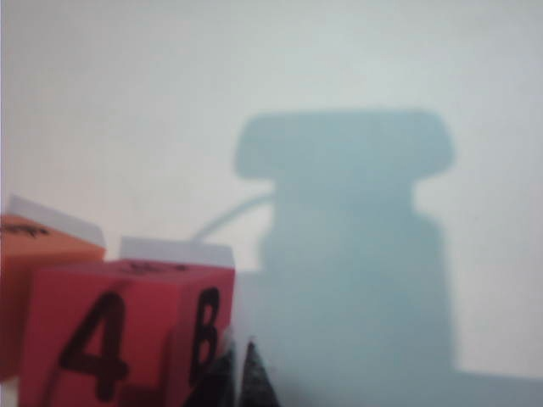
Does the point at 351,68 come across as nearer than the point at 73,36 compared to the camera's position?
Yes

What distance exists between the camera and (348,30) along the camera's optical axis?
0.507ft

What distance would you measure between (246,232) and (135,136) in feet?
0.219

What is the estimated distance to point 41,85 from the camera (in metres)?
0.185

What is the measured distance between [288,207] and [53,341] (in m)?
0.089

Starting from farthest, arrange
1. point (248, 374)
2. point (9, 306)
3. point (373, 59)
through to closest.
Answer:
point (373, 59) > point (9, 306) > point (248, 374)

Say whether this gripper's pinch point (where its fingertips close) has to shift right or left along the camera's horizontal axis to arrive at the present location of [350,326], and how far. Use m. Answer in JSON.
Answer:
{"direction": "right", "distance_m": 0.037}

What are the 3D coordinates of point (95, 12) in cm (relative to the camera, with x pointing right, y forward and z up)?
(-8.5, 18.2, 9.0)

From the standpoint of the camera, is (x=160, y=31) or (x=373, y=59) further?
(x=160, y=31)

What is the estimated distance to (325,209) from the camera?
0.492 feet

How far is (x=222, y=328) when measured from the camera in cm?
14.5

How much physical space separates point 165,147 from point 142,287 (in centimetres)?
7.6

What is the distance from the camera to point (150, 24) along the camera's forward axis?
175 millimetres

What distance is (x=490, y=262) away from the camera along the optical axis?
5.34 inches

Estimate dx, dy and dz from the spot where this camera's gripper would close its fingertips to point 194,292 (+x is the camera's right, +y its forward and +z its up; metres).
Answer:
(-0.016, 0.022, 0.010)

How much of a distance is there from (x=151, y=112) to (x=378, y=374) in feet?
0.461

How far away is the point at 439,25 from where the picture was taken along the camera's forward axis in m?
0.147

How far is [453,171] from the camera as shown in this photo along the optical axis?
5.55 inches

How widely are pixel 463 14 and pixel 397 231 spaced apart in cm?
8.5

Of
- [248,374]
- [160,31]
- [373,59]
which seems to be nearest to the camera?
[248,374]

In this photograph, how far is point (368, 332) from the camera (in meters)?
0.142

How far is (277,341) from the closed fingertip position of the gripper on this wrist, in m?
0.057

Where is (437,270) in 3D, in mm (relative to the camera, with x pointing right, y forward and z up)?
(58, 139, -25)

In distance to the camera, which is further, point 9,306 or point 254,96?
point 254,96

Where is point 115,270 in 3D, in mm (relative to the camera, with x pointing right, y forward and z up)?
(-53, 128, -22)

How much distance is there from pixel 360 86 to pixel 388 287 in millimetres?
78

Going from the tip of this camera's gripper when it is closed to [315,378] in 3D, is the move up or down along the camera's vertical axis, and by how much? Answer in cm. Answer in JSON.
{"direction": "down", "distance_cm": 2.9}
